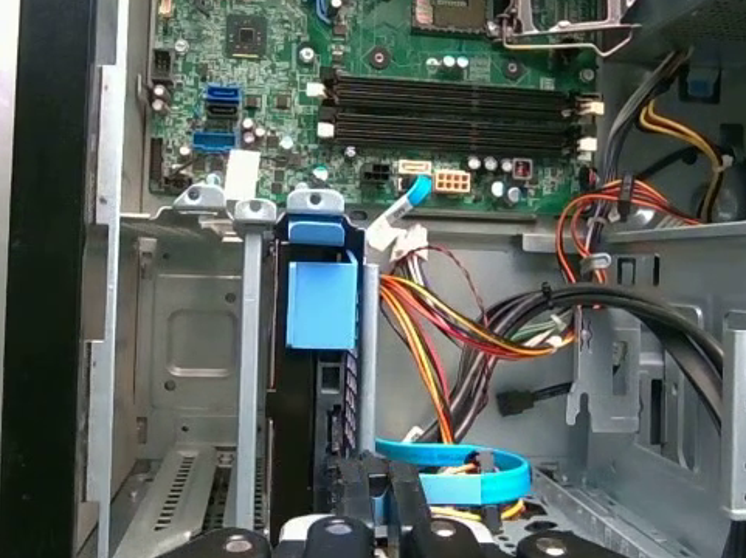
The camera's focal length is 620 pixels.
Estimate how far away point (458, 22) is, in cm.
33.2
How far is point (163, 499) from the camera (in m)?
0.249
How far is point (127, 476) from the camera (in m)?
0.298
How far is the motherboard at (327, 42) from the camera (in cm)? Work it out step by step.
Real span ~ 22.6 cm
Edge pixels: (152, 42), (579, 42)
Span in pixels = 579 - 152 = 427 px
Distance = focal length * real span / span in pixels = 620 * 22.6 / 427 = 32.8 cm
